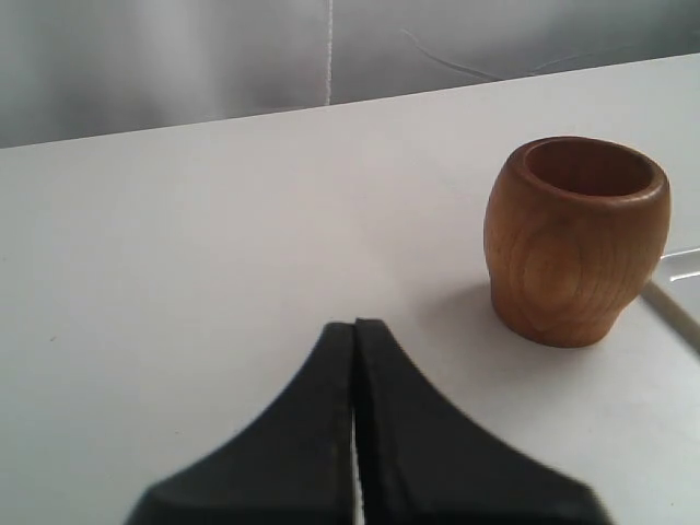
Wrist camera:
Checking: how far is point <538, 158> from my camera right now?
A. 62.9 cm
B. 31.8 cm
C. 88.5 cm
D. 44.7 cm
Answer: B.
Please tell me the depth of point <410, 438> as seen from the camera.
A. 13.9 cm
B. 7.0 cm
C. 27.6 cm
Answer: B.
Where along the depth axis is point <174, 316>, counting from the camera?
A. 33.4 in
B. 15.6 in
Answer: B.
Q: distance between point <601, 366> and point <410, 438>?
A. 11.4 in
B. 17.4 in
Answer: A.
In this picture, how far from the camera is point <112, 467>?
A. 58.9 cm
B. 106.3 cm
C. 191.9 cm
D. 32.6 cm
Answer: D.
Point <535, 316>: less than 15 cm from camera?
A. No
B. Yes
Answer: A.
